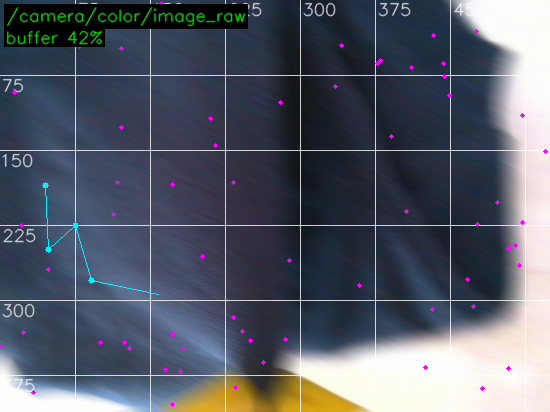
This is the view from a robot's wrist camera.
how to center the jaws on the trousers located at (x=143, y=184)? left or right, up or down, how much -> 44 millimeters left and 28 millimeters up.
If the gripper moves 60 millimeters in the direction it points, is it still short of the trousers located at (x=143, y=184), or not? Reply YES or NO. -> YES.
